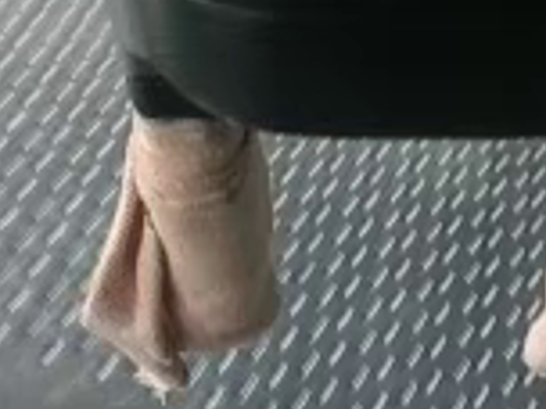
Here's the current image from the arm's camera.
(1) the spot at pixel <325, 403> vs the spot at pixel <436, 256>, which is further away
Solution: The spot at pixel <436, 256> is more distant.
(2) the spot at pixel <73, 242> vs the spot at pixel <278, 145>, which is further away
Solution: The spot at pixel <278, 145> is more distant.
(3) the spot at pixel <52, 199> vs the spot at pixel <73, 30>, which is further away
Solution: The spot at pixel <73, 30> is more distant.
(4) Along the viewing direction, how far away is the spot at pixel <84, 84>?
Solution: About 52.1 cm.
